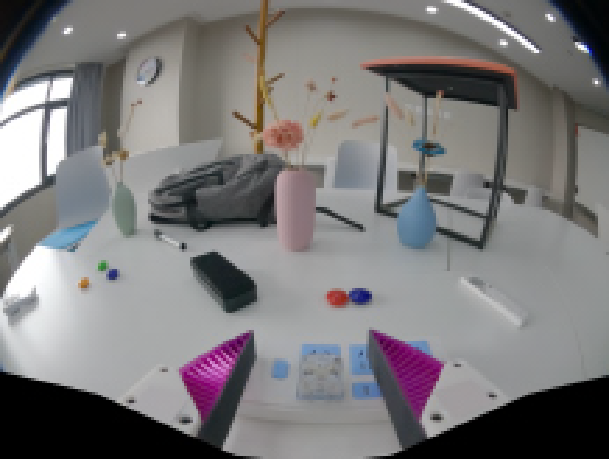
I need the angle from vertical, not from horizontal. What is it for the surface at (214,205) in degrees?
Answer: 6 deg
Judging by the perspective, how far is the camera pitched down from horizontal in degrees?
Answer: 21 deg
